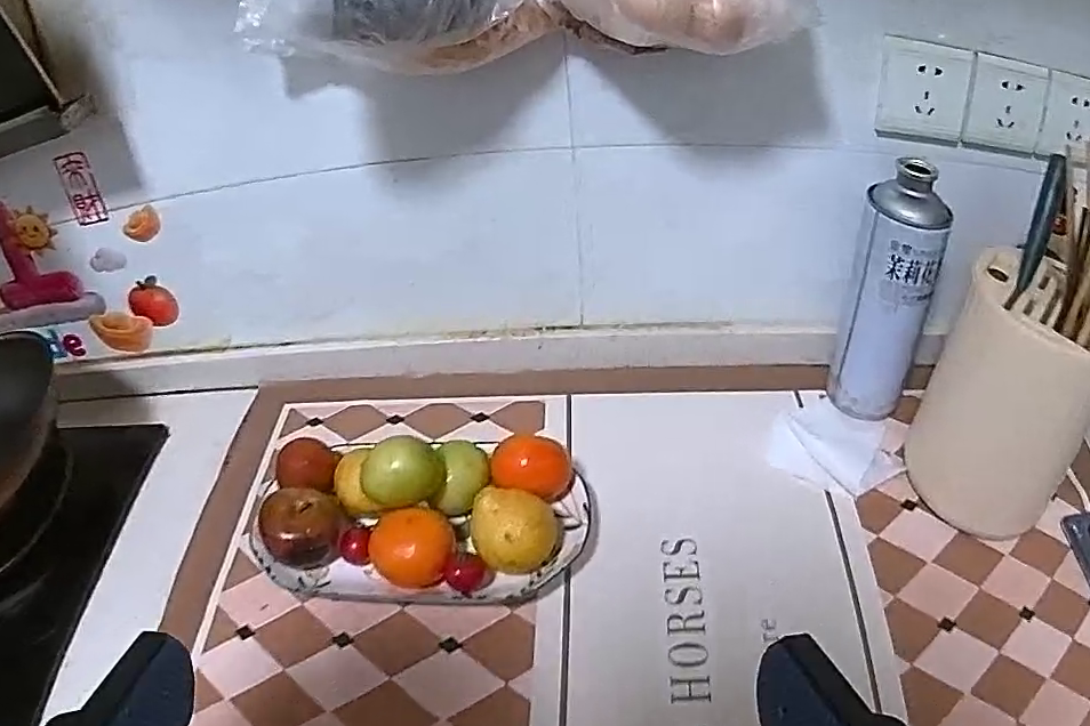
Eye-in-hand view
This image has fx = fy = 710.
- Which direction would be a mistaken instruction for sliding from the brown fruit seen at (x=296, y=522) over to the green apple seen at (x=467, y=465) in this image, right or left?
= left
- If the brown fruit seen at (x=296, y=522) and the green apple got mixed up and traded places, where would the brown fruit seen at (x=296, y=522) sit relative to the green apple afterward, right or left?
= right
